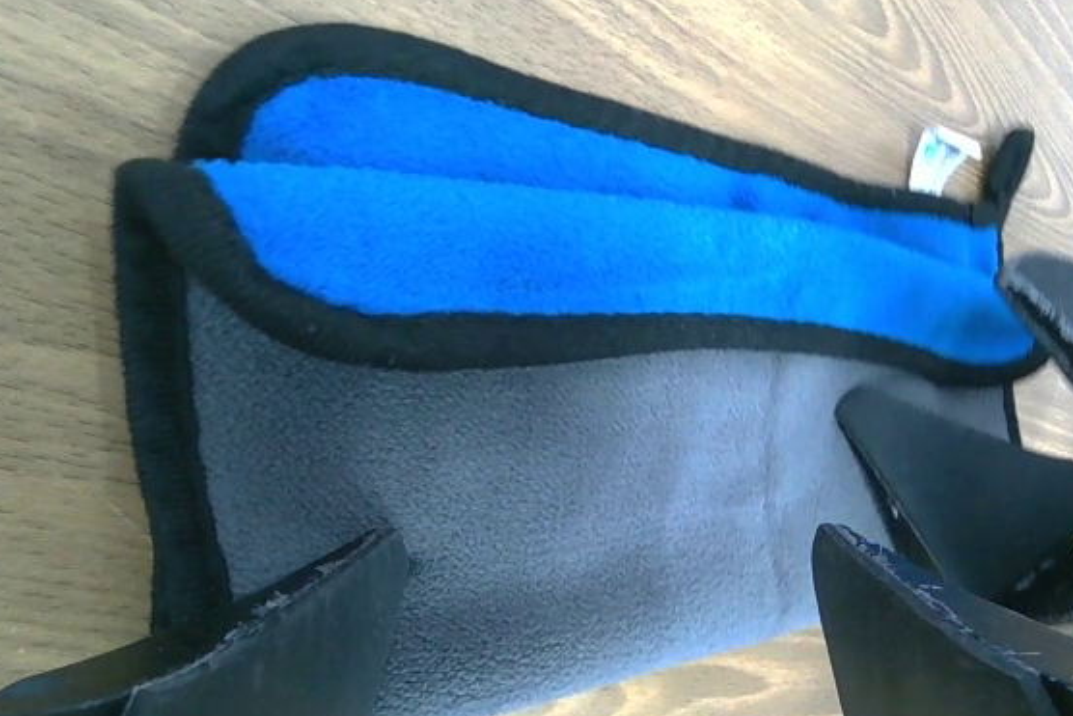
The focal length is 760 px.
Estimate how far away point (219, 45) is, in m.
0.127
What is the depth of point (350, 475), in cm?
14.0
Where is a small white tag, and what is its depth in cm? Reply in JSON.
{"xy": [944, 151], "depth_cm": 26.3}
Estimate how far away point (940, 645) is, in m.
0.092
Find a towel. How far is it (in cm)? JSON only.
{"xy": [460, 302], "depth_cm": 14.6}
